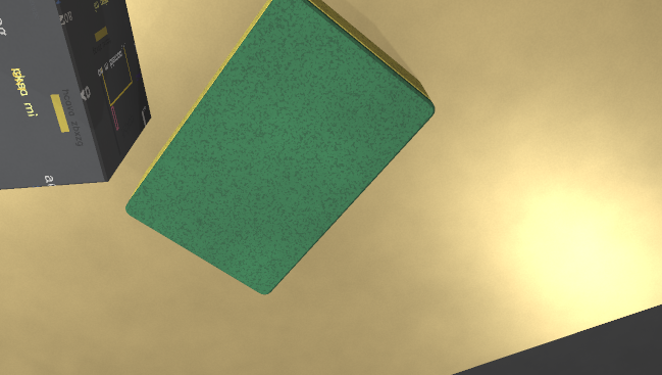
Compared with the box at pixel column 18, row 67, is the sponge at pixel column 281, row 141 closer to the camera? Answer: No.
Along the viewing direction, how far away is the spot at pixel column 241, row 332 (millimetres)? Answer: 310 millimetres.
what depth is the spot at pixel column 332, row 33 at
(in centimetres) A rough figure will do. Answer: 21 centimetres.
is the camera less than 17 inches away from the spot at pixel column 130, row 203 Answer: Yes.
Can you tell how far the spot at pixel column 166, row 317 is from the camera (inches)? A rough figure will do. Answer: 12 inches.
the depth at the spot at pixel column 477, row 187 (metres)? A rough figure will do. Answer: 0.28 metres.
